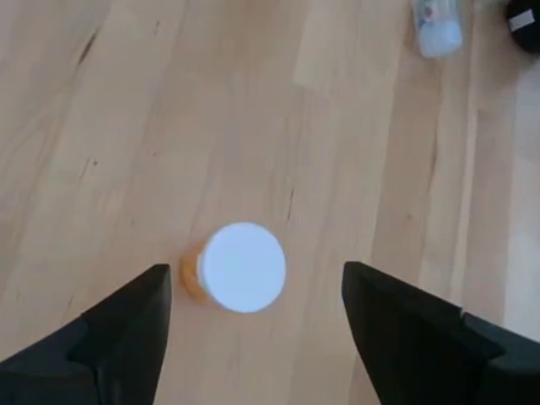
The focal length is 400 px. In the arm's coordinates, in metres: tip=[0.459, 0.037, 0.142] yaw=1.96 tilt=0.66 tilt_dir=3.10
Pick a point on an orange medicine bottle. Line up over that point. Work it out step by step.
Orange medicine bottle: pixel (235, 268)
Where the gripper would land: (165, 299)
Gap right in the image ≈ 0.023 m
Gap up in the image ≈ 0.013 m
Image right, in the arm's axes = (cos(yaw), sin(yaw)) = (cos(1.96), sin(1.96)) = (-0.379, 0.925)
Image up, in the arm's axes = (-sin(yaw), cos(yaw)) = (-0.925, -0.379)
Move = gap right * image right + gap up * image up = 0.023 * (-0.379, 0.925) + 0.013 * (-0.925, -0.379) = (-0.021, 0.016) m
Goal = tip + move = (0.459, 0.037) + (-0.021, 0.016) = (0.438, 0.053) m
Length of the move = sqrt((-0.021)^2 + 0.016^2) = 0.026 m
Lined up already (within 0.02 m)? 0.026 >= 0.02, so no
